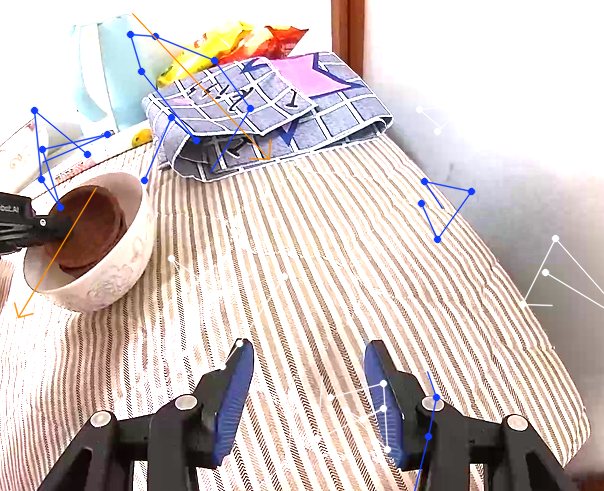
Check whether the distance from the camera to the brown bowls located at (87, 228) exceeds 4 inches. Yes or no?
yes
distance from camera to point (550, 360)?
The camera is 5.8 inches from point (550, 360).
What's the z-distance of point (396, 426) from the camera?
Its depth is about 2.7 inches.
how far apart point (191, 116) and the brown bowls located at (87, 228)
They're about 6.1 inches apart.
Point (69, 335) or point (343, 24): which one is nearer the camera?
Should be point (69, 335).
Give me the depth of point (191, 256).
I'd say 8.7 inches.
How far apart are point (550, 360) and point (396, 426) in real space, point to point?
approx 7.1 inches
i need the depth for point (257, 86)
It's roughly 12.7 inches from the lens.
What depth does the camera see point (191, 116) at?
Roughly 10.7 inches.
